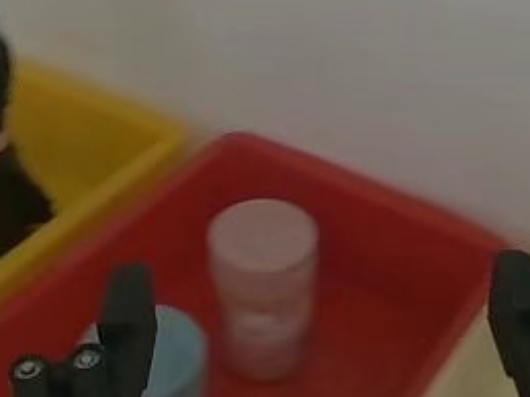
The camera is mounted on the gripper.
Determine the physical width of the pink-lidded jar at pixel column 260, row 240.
4.5 cm
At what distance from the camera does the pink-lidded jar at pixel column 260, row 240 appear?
37.2 cm
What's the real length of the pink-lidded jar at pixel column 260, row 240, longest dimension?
8.9 cm
